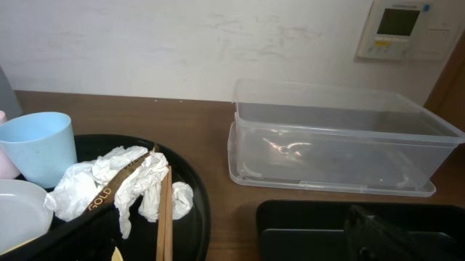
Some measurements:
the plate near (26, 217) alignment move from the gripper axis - 9 in left and 5 in down
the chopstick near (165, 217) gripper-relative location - 3 in left, 5 in down and 5 in forward
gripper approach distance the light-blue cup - 7 in
